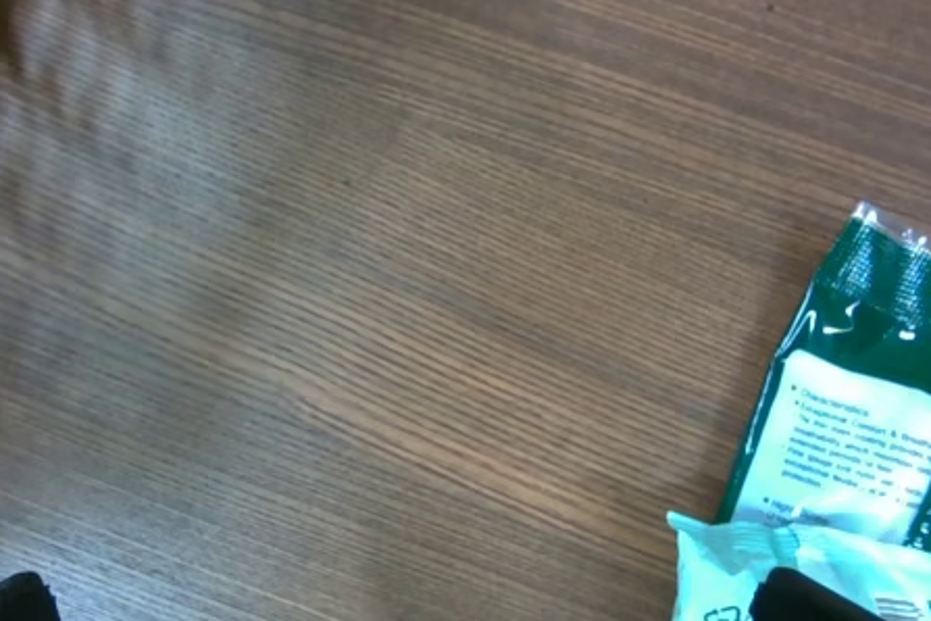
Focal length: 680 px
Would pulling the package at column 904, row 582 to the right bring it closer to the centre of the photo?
no
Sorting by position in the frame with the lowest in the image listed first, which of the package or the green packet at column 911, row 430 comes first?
the package
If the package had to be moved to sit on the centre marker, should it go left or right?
left
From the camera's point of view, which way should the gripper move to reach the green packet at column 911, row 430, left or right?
right
